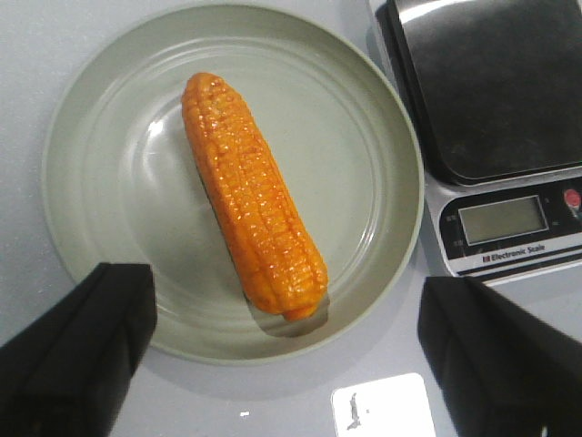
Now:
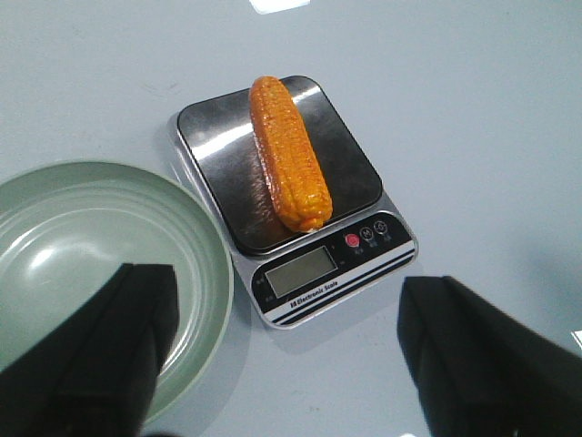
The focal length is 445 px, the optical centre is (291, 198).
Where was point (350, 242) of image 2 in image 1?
[569, 200]
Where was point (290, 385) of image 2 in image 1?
hidden
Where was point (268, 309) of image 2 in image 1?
[455, 255]
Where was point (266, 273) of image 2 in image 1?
[460, 210]
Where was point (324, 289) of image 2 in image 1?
[527, 250]
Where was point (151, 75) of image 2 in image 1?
out of view
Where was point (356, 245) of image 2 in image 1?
[576, 206]
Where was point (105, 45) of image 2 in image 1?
out of view
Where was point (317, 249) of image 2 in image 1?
[527, 198]
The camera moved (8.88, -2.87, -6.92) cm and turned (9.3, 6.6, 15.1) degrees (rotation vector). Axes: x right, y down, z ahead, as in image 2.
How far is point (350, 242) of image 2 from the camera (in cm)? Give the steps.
In image 1: (569, 200)
Lens distortion: small
Corrected for the turn = (569, 200) rotated by (-9.3, -6.6, -15.1) degrees = (504, 208)
Disparity in x = 504 − 350 = 154 px
Pixels from centre = 504 − 291 = 213 px
Depth = (focal length × move right − pixels from centre × move ahead) ÷ disparity = (445 × 8.88 − 213 × (-6.92)) ÷ 154 = (3951.6 − (-1473.96)) ÷ 154 = 5425.56 ÷ 154 = 35.2 cm
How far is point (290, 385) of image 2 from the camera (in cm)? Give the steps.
In image 1: hidden, so can't triangulate
Estimated depth ≈ 32.1 cm
